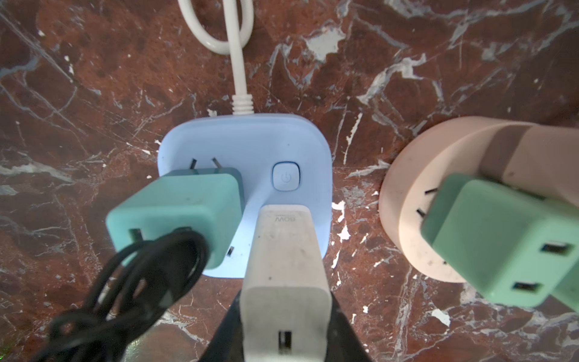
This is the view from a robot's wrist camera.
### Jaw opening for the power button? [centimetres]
1.5 cm

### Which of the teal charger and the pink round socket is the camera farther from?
The pink round socket

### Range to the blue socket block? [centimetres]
10.8 cm

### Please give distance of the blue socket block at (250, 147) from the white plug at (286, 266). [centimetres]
6.0 cm

